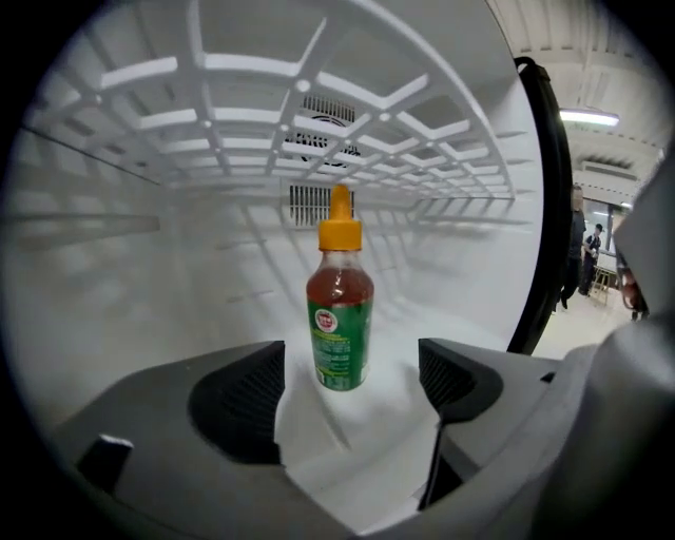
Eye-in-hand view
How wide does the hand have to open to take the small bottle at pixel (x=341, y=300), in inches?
1.8
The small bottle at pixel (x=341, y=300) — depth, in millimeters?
99
